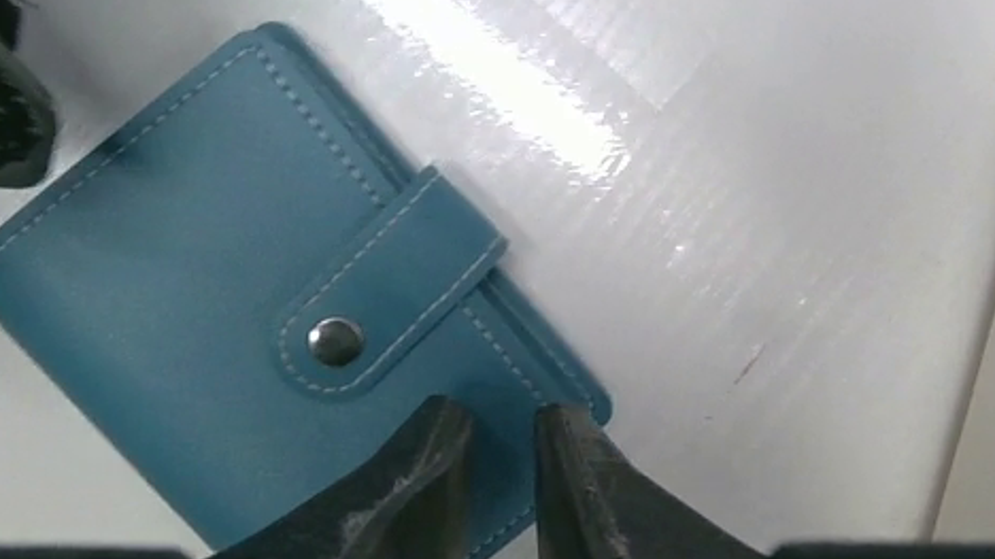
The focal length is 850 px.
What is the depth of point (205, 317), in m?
0.157
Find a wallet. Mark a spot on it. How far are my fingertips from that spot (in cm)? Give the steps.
Where the fingertips would meet: at (507, 432), depth ≈ 14.9 cm
Wallet: at (245, 285), depth ≈ 15.7 cm
Ahead = object depth − fingertip depth = 15.7 − 14.9 = 0.8 cm
Right of the fingertips ≈ -4.9 cm
Down from the fingertips ≈ -2.6 cm
Total distance = √(ahead² + right² + down²) = √(0.8² + (-4.9)² + (-2.6)²) = 5.6 cm
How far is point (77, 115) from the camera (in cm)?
16.3
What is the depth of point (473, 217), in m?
0.158
